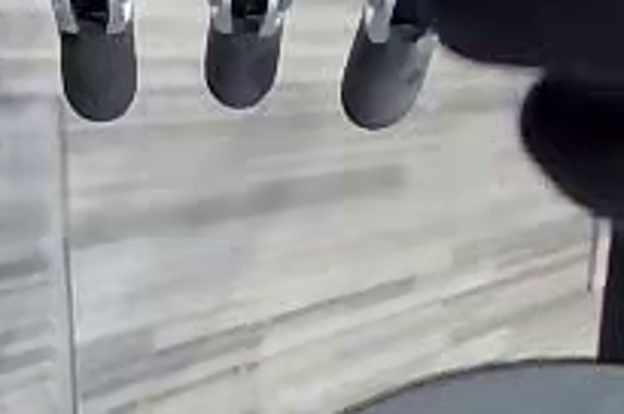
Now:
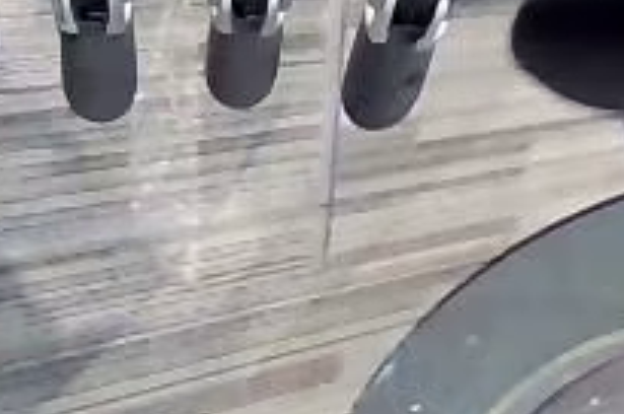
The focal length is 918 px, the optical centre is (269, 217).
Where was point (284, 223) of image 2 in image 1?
out of view
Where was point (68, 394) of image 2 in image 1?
out of view
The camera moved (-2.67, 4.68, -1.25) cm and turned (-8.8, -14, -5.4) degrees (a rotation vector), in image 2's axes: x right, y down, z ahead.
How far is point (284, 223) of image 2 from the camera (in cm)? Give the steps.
Match in image 1: out of view, so can't triangulate
Estimated depth ≈ 72.0 cm
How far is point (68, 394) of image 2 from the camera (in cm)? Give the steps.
Match in image 1: out of view, so can't triangulate
Estimated depth ≈ 67.0 cm
